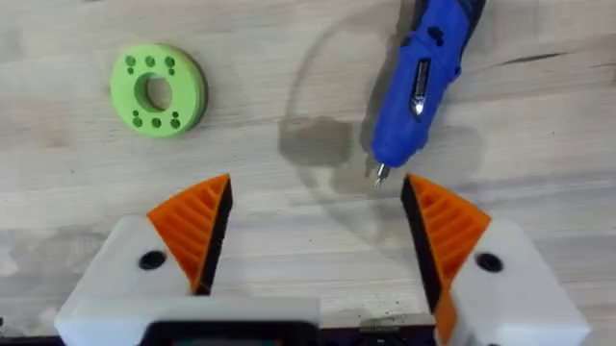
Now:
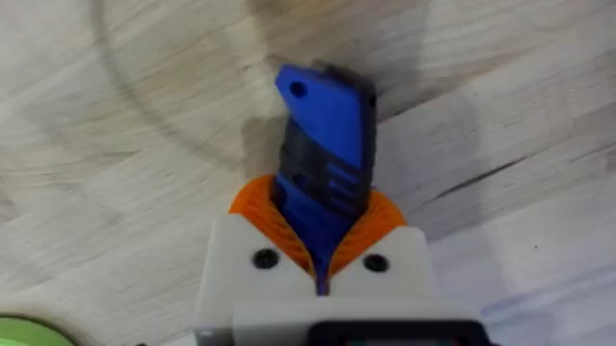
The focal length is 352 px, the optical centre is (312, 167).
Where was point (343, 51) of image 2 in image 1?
out of view
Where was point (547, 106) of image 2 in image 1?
[587, 20]
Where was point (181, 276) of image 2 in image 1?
[314, 64]
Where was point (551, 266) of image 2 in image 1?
[559, 155]
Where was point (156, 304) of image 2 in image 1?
[284, 82]
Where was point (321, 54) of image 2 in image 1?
out of view
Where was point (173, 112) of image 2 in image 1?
out of view
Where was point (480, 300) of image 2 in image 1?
[503, 169]
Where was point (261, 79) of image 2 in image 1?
out of view
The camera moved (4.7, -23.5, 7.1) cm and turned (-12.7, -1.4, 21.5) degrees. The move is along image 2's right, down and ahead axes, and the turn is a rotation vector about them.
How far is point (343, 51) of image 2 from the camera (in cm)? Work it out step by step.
Same point in image 1: out of view, so can't triangulate
Depth ≈ 16.7 cm
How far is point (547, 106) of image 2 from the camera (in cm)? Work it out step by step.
Same point in image 1: (587, 20)
Lens distortion: small
With the camera's turn undone = (587, 20) rotated by (12.7, 1.4, -21.5) degrees = (546, -203)
Disparity in y = -203 − 106 = -309 px
Pixels from centre = -203 − 167 = -370 px
Depth = (focal length × move down − pixels from centre × move ahead) ÷ disparity = (352 × (-23.5) − (-370) × 7.1) ÷ (-309) = (-8272 − (-2627)) ÷ (-309) = -5645 ÷ (-309) = 18.3 cm
